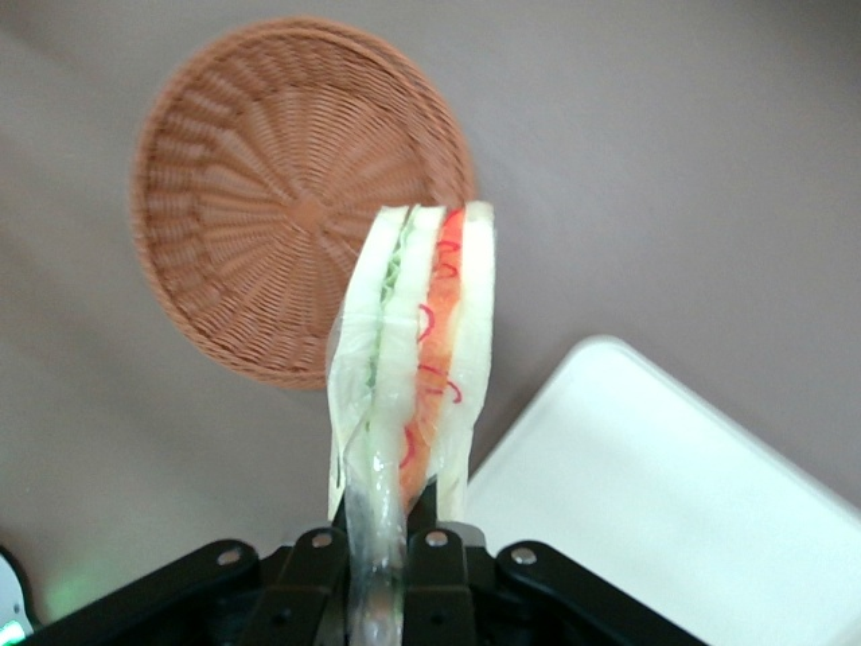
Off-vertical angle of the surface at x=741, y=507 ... 90 degrees
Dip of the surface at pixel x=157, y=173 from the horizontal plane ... 56 degrees
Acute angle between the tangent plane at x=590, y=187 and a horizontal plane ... 0 degrees
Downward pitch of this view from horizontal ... 79 degrees
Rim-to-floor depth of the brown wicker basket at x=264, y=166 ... 0.049 metres
